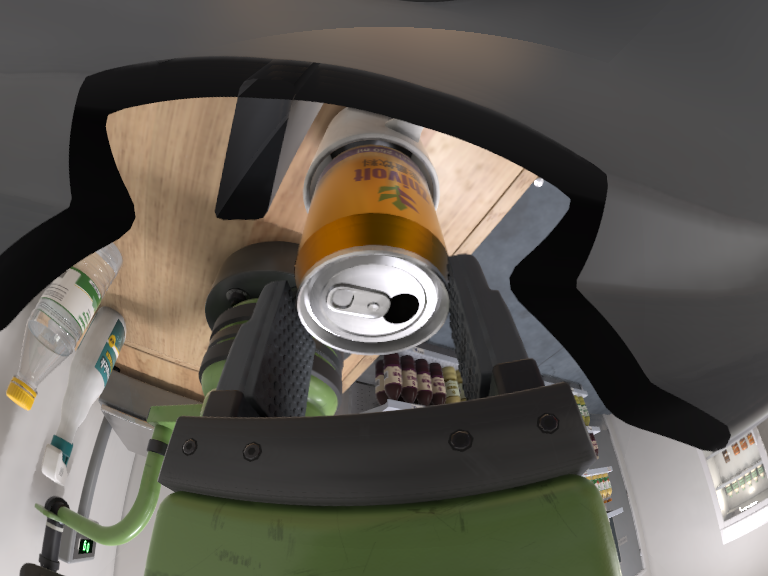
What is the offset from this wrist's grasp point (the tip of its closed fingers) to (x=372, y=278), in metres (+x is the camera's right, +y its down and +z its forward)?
(0.000, -0.010, -0.011)

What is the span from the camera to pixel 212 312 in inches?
12.83

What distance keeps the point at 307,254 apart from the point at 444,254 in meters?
0.05

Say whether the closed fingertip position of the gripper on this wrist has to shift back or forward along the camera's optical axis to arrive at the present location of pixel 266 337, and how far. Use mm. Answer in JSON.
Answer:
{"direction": "back", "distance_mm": 32}

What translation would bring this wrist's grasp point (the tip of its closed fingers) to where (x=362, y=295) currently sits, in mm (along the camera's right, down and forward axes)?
(-4, -4, -7)

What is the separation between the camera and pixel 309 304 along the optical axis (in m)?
0.13

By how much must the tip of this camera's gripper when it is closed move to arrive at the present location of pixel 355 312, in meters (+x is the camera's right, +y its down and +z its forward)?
(-0.007, 0.003, 0.000)

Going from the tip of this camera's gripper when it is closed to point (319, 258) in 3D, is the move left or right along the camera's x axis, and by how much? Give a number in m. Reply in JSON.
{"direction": "left", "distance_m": 0.019}

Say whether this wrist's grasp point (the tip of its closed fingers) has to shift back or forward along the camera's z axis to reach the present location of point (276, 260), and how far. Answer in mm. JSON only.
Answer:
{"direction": "forward", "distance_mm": 168}

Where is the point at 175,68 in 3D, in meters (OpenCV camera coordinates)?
(-0.014, -0.015, 0.016)

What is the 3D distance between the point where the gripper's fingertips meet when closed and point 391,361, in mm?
1564

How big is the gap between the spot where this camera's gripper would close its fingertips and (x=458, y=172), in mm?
194

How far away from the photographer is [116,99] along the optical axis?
0.01 metres

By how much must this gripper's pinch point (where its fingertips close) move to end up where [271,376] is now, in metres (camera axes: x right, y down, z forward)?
(-0.030, 0.020, -0.037)

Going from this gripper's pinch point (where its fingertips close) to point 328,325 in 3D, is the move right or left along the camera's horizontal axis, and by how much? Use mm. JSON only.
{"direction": "left", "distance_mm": 19}

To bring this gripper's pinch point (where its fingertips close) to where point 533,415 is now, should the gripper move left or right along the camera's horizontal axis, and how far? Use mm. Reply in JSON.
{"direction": "right", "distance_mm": 34}

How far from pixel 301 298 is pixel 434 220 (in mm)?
63

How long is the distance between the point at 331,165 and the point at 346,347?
9.2cm

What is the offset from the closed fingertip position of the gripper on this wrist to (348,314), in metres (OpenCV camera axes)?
(-0.010, 0.004, 0.002)

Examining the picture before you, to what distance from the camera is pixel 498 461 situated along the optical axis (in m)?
0.05
